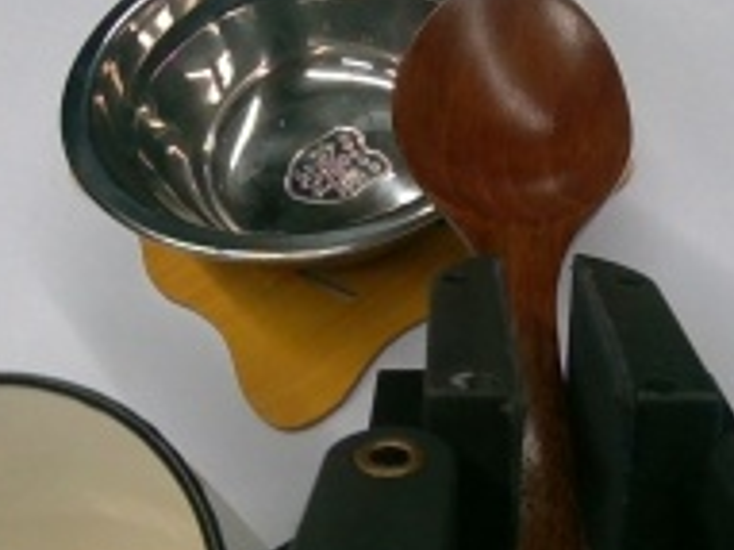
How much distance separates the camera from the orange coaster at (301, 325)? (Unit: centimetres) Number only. 24
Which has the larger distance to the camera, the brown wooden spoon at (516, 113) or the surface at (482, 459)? brown wooden spoon at (516, 113)
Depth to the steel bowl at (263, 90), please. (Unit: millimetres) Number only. 280
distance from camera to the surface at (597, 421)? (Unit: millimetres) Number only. 81
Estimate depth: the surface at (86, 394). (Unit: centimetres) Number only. 13
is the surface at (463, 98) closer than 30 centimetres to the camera yep
